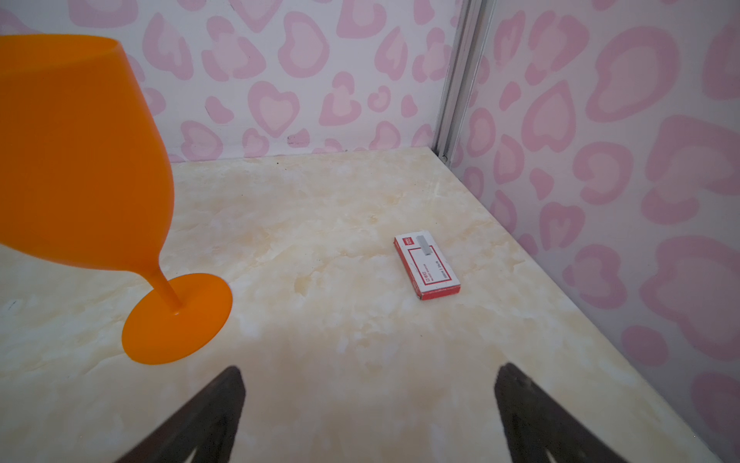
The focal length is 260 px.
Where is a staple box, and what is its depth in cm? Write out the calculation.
Location: (426, 266)
Endpoints: (413, 233), (442, 296)
Size in pixels = √((442 - 413)² + (296 - 233)²) = 69 px
True size ≈ 7.1 cm
Depth = focal length · true size / size in pixels = 260 · 7.1 / 69 = 26.8 cm
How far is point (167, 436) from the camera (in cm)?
6.4
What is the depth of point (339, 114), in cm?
42.7
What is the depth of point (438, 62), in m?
0.417
